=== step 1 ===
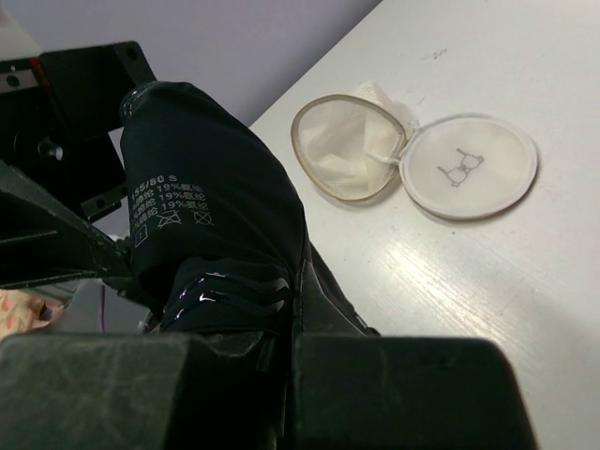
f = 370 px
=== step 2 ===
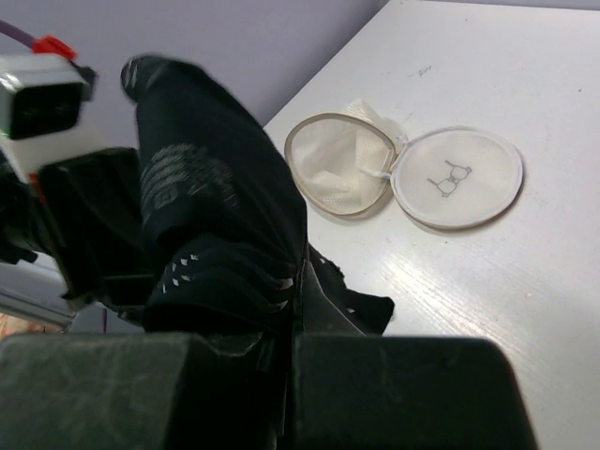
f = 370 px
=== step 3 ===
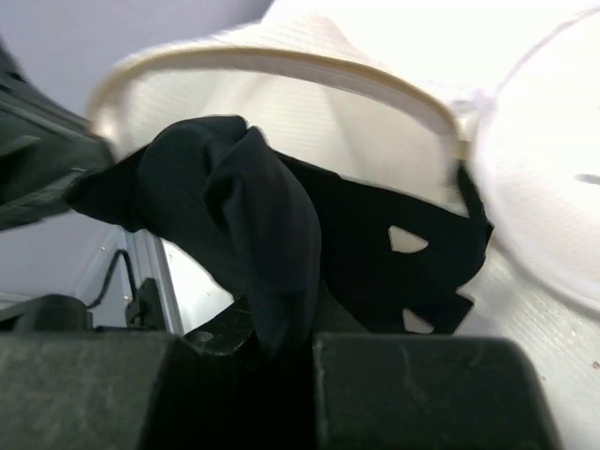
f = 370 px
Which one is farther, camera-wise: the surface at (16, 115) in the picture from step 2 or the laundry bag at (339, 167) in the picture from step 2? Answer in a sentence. Between the surface at (16, 115) in the picture from step 2 and the laundry bag at (339, 167) in the picture from step 2, the one lying at greater depth is the laundry bag at (339, 167) in the picture from step 2.
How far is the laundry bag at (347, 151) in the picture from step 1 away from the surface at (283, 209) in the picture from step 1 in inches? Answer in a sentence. The direct distance between the laundry bag at (347, 151) in the picture from step 1 and the surface at (283, 209) in the picture from step 1 works out to 17.4 inches.
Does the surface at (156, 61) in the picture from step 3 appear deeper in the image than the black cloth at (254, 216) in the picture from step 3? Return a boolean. True
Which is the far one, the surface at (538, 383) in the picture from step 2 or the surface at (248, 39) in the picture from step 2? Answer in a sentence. Given the surface at (538, 383) in the picture from step 2 and the surface at (248, 39) in the picture from step 2, the farther one from the lens is the surface at (248, 39) in the picture from step 2.
